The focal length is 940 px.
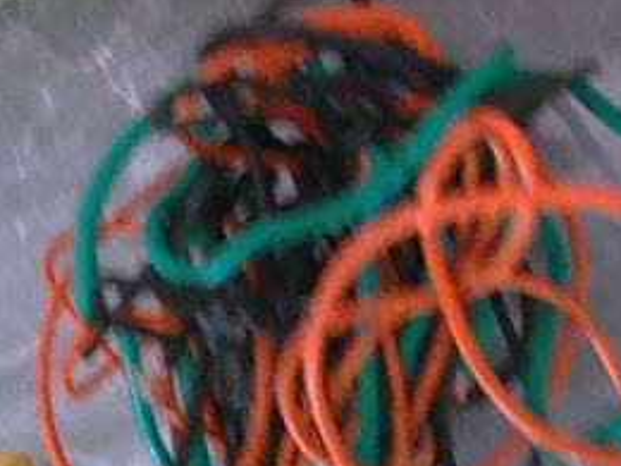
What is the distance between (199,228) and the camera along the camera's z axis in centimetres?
13.3

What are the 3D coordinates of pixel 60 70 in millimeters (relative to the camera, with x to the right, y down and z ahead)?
(-48, -32, 180)

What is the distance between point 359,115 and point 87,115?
74 mm

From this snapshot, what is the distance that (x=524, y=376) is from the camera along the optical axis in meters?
0.141

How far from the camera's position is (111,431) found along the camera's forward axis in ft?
0.574

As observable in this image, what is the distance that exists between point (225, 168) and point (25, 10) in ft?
0.245

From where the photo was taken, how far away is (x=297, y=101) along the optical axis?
12.8 cm

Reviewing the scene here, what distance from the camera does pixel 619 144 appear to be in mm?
151

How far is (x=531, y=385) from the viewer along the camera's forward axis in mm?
140

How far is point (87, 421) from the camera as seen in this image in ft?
0.578

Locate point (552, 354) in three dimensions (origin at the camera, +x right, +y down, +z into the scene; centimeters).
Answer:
(3.8, 1.9, 14.5)

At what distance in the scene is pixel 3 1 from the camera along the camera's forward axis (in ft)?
0.606

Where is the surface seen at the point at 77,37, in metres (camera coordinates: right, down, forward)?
(-0.045, -0.038, 0.180)

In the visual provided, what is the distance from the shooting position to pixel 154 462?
17.2 centimetres
